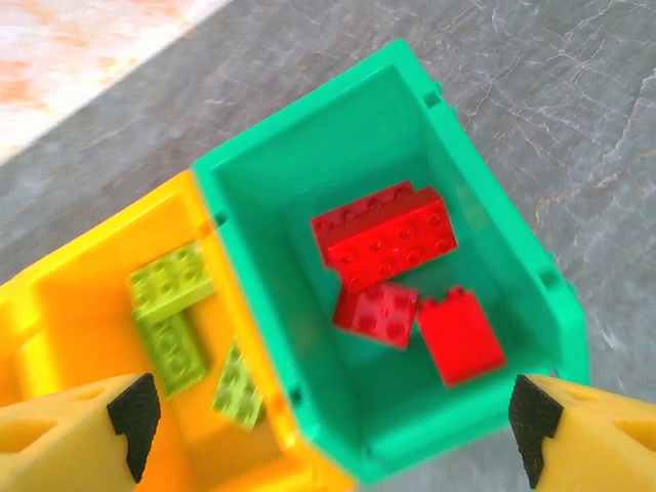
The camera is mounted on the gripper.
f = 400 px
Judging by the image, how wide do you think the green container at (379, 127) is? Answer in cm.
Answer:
Around 12 centimeters.
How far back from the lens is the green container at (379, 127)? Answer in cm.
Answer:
Around 22 centimeters.
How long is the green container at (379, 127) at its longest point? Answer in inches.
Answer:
Around 7 inches.
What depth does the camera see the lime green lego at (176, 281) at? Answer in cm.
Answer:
Around 25 centimeters.
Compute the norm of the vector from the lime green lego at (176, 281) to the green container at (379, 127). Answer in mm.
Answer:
Around 153 millimeters.
